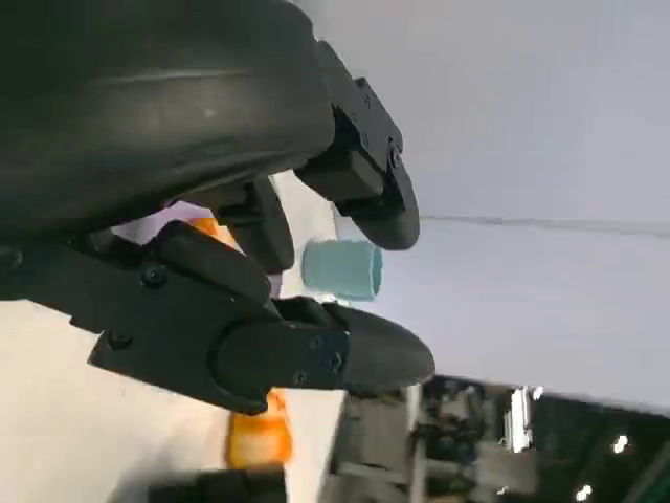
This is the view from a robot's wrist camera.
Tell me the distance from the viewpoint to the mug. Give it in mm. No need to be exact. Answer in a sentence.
Its depth is about 531 millimeters.
